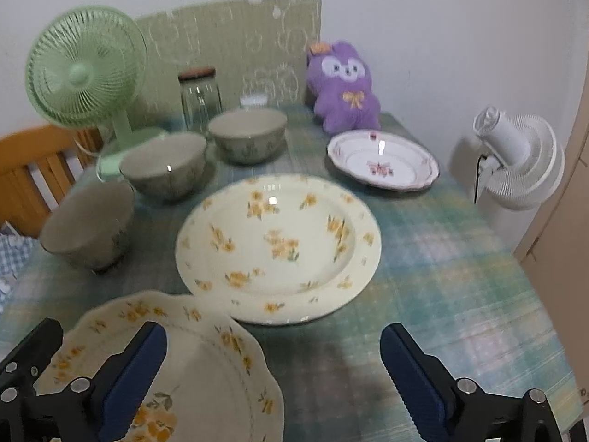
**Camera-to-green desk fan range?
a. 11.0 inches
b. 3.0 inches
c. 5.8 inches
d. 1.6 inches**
a

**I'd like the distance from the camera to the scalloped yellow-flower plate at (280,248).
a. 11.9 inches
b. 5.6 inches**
a

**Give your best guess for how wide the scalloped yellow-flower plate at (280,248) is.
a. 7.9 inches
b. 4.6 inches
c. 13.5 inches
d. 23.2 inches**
a

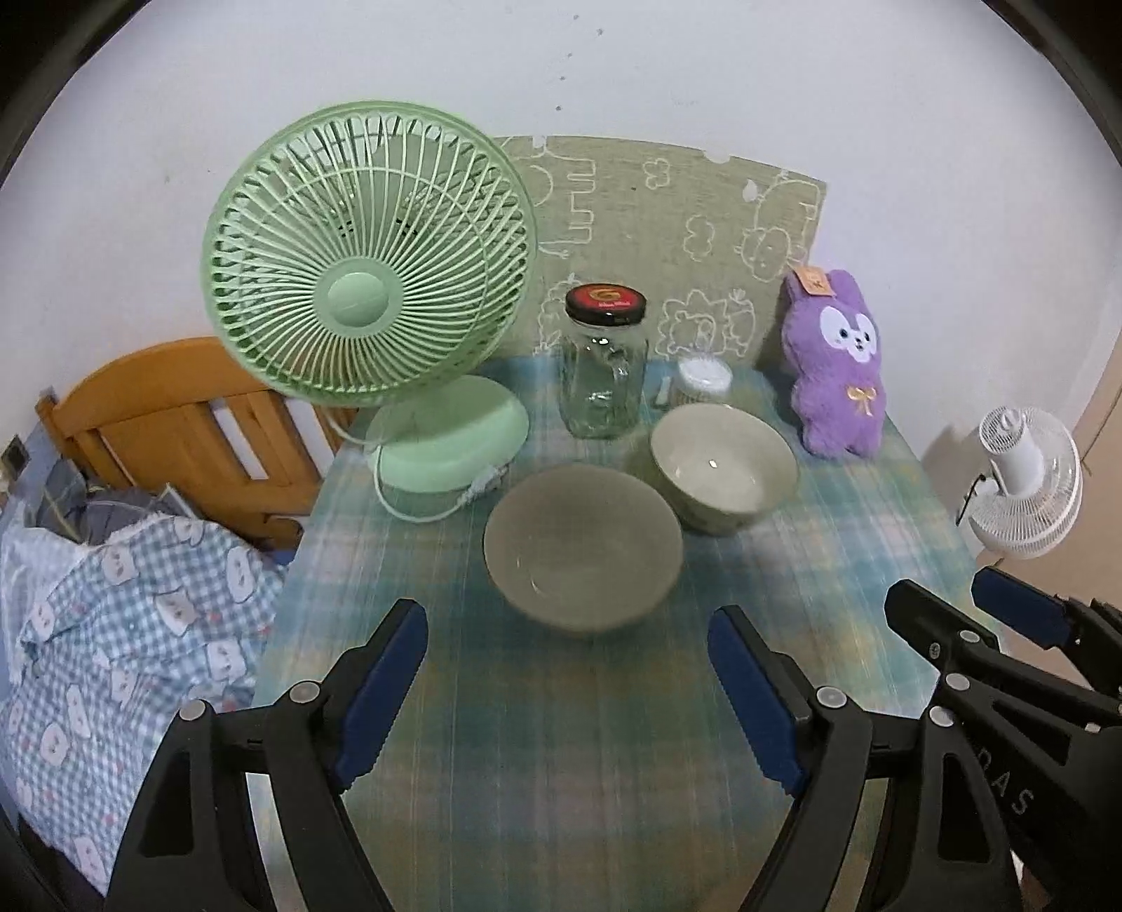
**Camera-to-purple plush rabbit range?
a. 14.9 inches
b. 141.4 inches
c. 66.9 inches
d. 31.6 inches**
a

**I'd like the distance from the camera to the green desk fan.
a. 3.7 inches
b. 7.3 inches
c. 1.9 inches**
b

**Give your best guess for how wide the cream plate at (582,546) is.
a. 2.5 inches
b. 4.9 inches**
b

